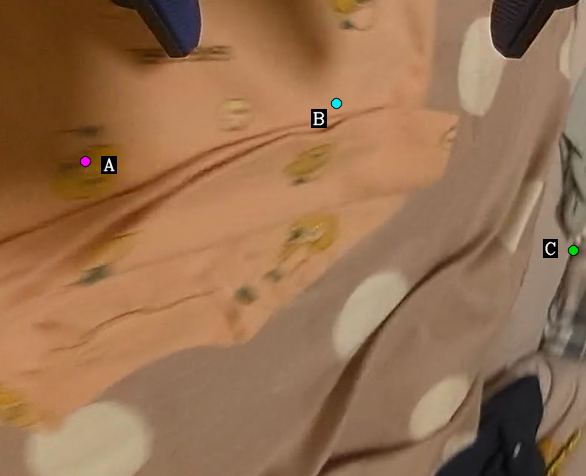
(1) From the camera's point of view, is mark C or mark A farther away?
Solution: mark C
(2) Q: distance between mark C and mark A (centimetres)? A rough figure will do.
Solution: 65
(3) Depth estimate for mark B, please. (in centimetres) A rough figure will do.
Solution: 19
